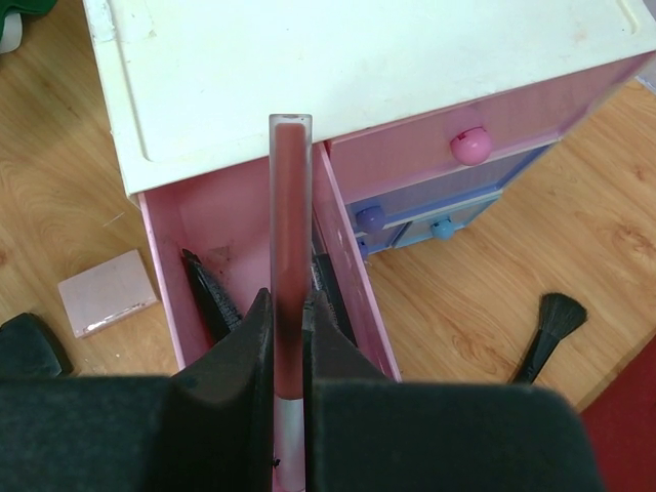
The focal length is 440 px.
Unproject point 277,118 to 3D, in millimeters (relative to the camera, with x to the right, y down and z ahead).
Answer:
(-15, -37, 128)

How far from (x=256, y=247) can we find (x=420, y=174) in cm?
9.7

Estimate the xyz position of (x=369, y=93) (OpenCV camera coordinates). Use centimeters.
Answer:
(1.6, -5.9, 17.2)

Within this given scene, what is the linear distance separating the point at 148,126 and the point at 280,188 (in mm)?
69

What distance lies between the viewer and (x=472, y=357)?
38.5 cm

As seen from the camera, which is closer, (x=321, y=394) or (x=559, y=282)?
(x=321, y=394)

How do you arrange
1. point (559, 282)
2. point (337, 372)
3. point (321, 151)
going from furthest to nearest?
1. point (559, 282)
2. point (321, 151)
3. point (337, 372)

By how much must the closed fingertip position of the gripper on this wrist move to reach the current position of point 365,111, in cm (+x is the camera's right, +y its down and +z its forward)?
(2.5, -7.0, 2.1)

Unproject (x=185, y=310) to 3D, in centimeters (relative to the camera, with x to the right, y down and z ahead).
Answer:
(-5.8, 2.6, 17.6)

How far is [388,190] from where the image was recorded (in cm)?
25.0

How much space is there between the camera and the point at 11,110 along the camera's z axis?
42.3 centimetres

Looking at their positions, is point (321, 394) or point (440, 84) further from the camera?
point (440, 84)

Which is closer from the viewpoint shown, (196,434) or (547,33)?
(196,434)

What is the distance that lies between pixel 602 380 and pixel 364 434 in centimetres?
43.8

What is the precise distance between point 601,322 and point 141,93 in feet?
1.354

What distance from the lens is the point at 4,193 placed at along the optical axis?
400 millimetres

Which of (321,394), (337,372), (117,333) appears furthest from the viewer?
(117,333)

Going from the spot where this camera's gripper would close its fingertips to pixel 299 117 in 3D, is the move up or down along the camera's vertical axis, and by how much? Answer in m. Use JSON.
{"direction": "up", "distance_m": 0.056}

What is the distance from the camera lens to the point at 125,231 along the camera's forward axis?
0.397 metres

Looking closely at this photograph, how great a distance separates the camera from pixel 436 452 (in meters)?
0.031

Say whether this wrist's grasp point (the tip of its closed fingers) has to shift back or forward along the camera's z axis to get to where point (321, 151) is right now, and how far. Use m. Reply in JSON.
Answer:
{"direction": "forward", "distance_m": 0.023}

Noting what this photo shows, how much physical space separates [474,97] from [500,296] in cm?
26.9

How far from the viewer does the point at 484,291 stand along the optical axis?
0.402m

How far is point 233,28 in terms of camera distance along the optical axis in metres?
0.179

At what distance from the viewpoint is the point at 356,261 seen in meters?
0.164

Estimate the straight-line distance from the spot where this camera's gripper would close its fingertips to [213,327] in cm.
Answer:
7.1

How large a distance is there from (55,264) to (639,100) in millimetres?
598
